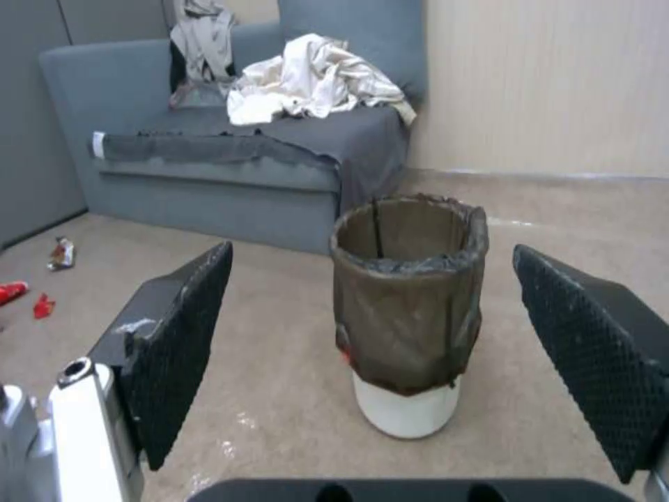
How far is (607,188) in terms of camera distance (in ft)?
4.10

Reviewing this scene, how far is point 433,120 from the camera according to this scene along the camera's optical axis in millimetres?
1524

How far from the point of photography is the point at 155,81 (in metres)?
1.71

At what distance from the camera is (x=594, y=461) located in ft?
1.66

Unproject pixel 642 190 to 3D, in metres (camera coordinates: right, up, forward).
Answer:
(1.098, 0.175, 1.207)

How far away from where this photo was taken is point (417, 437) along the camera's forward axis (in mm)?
567

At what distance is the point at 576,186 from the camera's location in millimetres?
1299

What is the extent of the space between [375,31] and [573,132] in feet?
2.73

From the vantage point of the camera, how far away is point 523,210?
1.18 meters

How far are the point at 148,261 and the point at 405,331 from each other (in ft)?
3.33

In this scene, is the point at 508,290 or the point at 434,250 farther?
the point at 508,290

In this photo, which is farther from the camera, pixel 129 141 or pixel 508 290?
pixel 129 141

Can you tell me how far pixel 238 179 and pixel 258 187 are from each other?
7.0 centimetres

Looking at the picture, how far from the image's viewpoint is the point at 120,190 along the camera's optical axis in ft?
4.81

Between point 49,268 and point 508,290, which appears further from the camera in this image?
point 49,268

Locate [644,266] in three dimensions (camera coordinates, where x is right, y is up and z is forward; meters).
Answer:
(0.791, -0.020, 0.867)

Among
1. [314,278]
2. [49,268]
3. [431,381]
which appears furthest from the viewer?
[49,268]

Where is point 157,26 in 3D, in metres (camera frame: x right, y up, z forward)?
(-0.985, 0.963, 1.890)

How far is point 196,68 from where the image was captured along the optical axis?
1.75 metres

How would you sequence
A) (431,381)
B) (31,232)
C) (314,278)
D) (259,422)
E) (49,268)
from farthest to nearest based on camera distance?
1. (31,232)
2. (49,268)
3. (314,278)
4. (259,422)
5. (431,381)

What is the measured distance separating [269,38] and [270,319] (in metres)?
1.13

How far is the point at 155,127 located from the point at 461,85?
4.150 feet

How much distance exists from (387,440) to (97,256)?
1.19m
